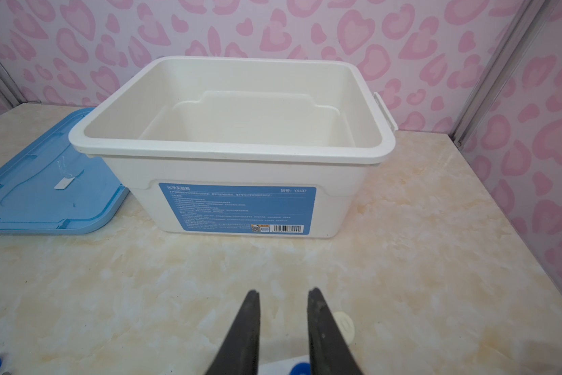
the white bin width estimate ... 0.302 m
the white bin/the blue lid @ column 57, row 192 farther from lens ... The blue lid
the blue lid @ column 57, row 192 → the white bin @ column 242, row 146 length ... 0.396 m
